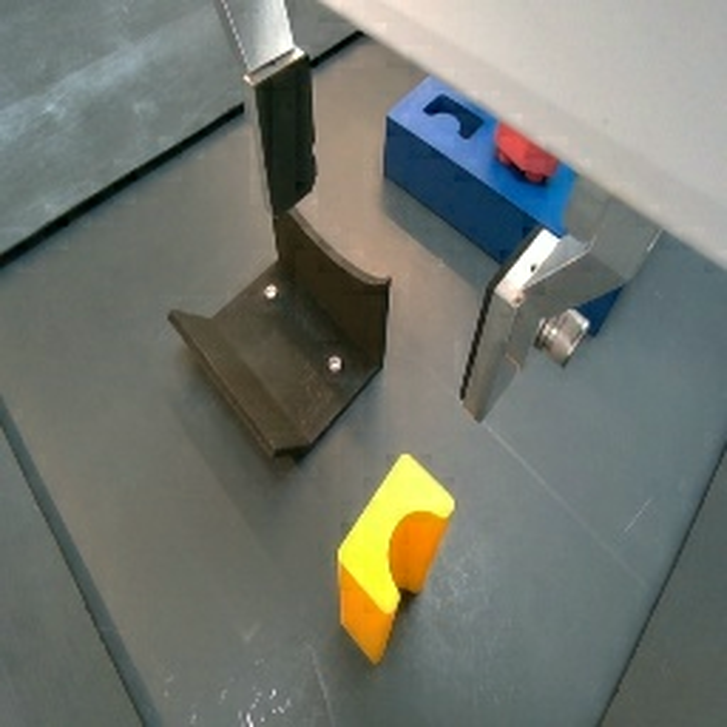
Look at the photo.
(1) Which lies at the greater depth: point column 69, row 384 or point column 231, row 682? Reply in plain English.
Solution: Point column 69, row 384.
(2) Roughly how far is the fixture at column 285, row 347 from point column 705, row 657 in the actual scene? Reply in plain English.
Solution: It comes to 0.291 m.
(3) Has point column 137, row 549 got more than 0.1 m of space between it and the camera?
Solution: yep
